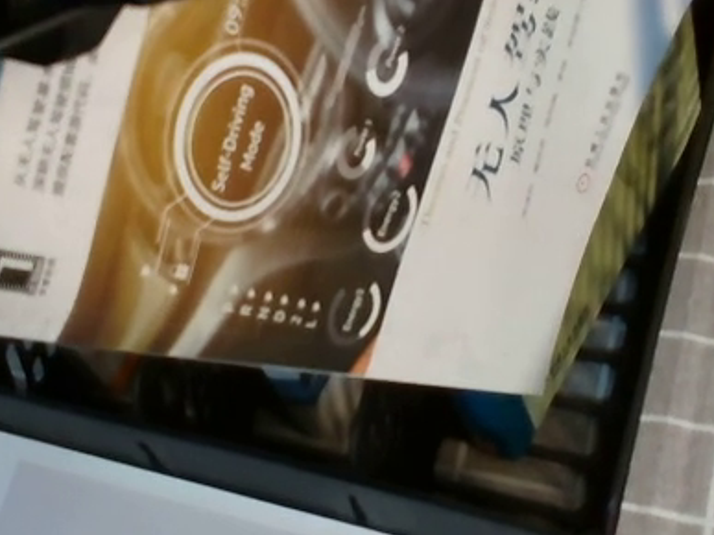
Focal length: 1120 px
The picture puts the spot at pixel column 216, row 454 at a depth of 38.0 cm.
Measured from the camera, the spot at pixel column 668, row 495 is 44.2 cm away.
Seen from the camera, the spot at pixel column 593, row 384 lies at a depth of 46.5 cm.
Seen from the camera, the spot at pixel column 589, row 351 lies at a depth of 47.2 cm.
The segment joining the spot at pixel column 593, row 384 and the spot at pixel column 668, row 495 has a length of 5.3 cm.
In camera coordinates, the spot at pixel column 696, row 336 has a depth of 47.7 cm.
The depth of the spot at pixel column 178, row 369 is 41.7 cm.
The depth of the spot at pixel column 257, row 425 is 46.6 cm.
